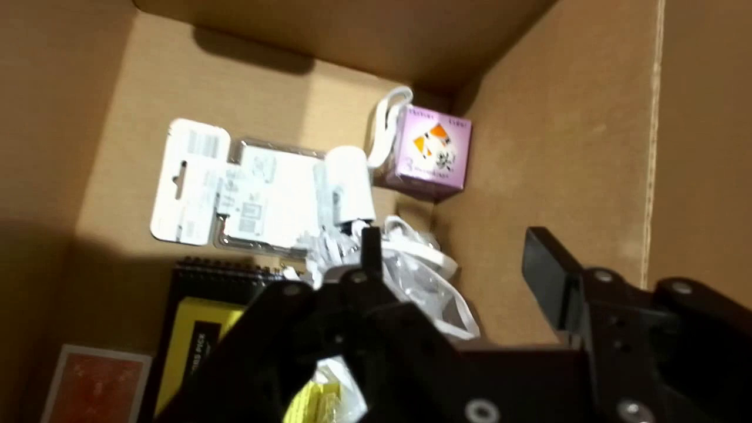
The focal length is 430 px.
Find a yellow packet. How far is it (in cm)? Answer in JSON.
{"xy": [184, 334], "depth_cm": 34.3}
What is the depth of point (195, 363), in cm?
34.0
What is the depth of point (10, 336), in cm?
30.1
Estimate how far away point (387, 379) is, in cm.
9.4
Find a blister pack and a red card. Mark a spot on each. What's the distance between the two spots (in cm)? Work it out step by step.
Blister pack: at (267, 193), depth ≈ 37.9 cm
Red card: at (97, 388), depth ≈ 34.0 cm
Difference in the image plane ≈ 19.9 cm
Depth difference = 37.9 − 34.0 = 3.9 cm
Straight-line distance = √(difference in the image plane² + depth difference²) = √(19.9² + 3.9²) = 20.3 cm
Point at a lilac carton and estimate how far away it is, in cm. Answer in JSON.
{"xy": [437, 146], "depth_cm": 36.2}
